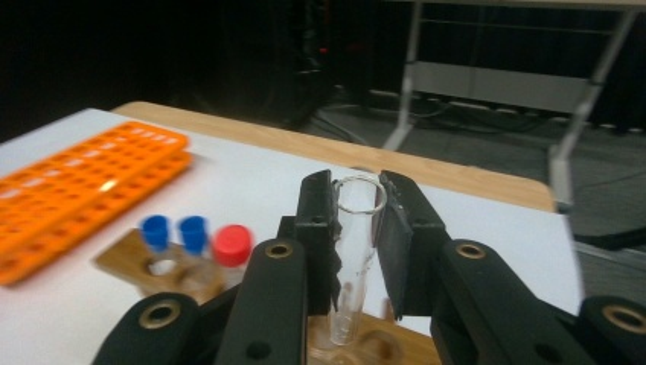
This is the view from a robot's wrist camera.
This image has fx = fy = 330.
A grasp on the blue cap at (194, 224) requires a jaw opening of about 1.3 centimetres.
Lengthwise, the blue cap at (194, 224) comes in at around 2.2 centimetres.
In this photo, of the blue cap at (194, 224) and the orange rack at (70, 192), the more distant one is the orange rack.
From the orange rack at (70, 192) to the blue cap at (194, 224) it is 24.5 centimetres.
